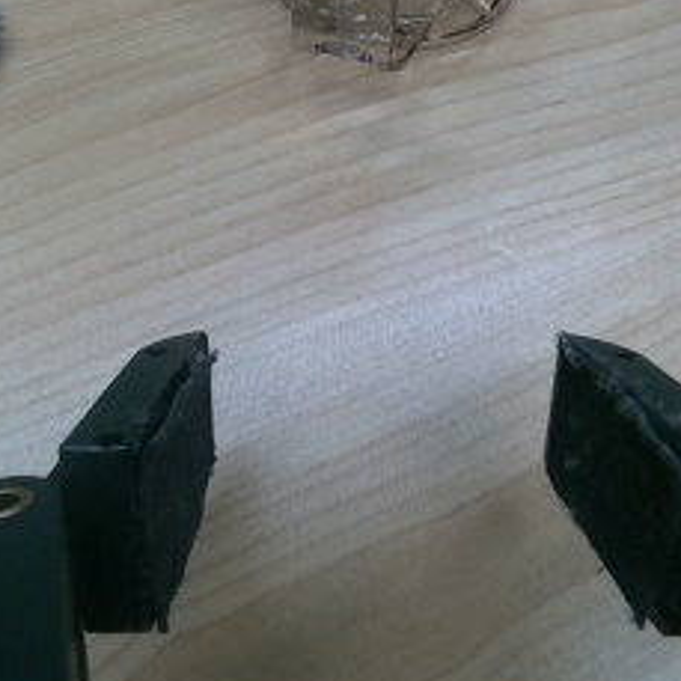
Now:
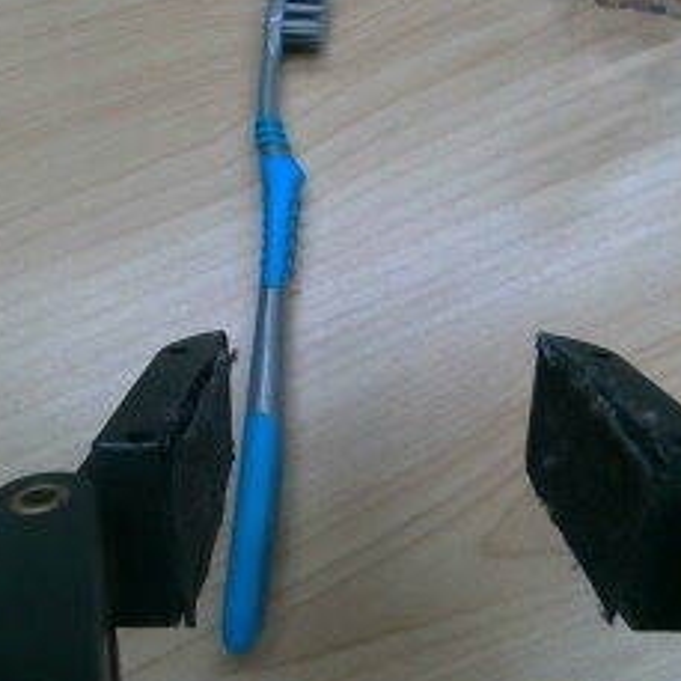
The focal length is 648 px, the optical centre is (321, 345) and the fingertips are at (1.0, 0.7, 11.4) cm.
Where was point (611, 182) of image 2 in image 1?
[304, 255]
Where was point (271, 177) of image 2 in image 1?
out of view
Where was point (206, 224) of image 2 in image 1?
out of view
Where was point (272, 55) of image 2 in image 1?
out of view
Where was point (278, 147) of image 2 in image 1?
out of view
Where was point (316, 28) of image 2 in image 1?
out of view
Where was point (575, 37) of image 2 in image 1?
[288, 89]
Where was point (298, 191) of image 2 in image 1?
out of view
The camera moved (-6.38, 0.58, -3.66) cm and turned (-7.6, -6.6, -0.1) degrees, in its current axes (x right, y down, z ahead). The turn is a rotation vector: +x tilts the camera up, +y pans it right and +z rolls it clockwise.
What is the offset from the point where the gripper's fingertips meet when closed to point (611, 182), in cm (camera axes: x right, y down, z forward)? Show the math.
Same point in image 1: (304, 255)
Lens distortion: small
Corrected for the turn = (304, 255) rotated by (7.6, 6.6, 0.1) degrees = (380, 165)
Parallax in x = 380 - 611 = -231 px
Pixels from centre = 380 - 321 = 59 px
Depth = (focal length * move right - pixels from centre * move ahead) / parallax = (648 * (-6.38) - 59 * (-3.66)) / (-231) = (-4134.24 - (-215.94)) / (-231) = -3918.3 / (-231) = 17.0 cm
Right of the camera = (x - centre x) * depth / focal length = (611 - 321) * 17.0 / 648 = 7.6 cm
Down from the camera = (y - centre y) * depth / focal length = (182 - 345) * 17.0 / 648 = -4.3 cm
From the fingertips = (right, down, depth) - fingertips = (7.6, -4.3, 17.0) - (1.0, 0.7, 11.4) = (6.6, -5.0, 5.6) cm
Is that point where the fingertips would close? no
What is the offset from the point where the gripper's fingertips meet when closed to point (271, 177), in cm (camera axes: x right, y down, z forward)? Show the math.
Same point in image 1: out of view, so can't triangulate
Depth: about 16.3 cm
Right of the camera = (x - centre x) * depth / focal length = (271 - 321) * 16.3 / 648 = -1.3 cm
Down from the camera = (y - centre y) * depth / focal length = (177 - 345) * 16.3 / 648 = -4.2 cm
From the fingertips = (right, down, depth) - fingertips = (-1.3, -4.2, 16.3) - (1.0, 0.7, 11.4) = (-2.3, -4.9, 4.9) cm
Is that point where the fingertips would close? no
